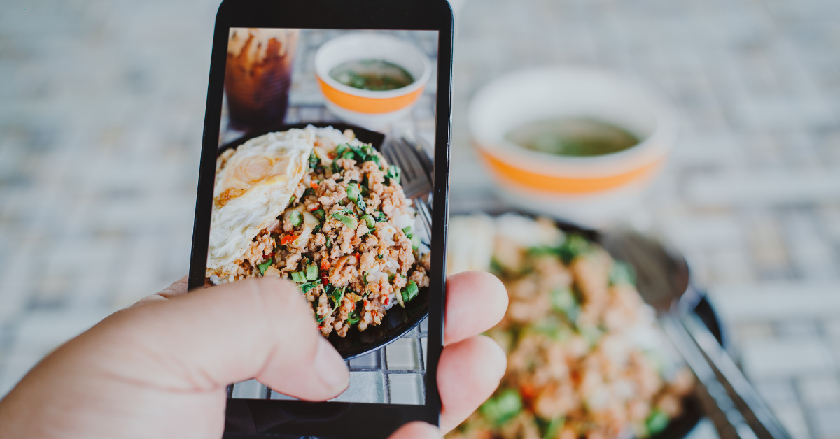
[INFO] the white bowl with orange stripe at 571,175 width, estimated: 0.112 m
[INFO] camera depth of the white bowl with orange stripe at 571,175: 0.283 m
